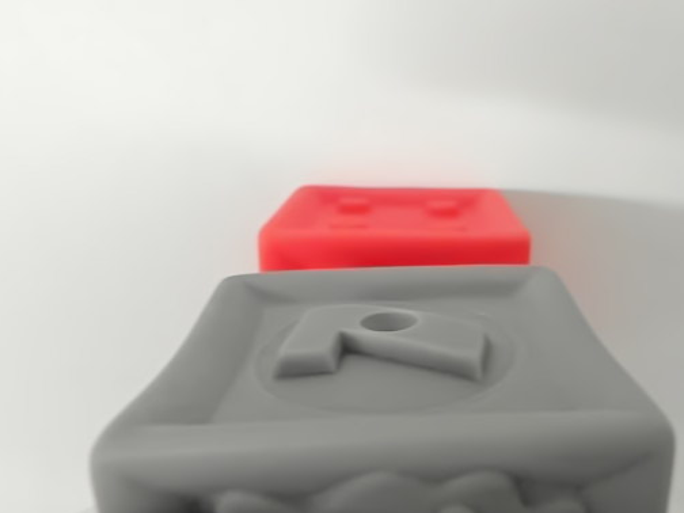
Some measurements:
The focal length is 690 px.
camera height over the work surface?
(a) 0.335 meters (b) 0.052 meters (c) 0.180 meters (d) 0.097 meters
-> (c)
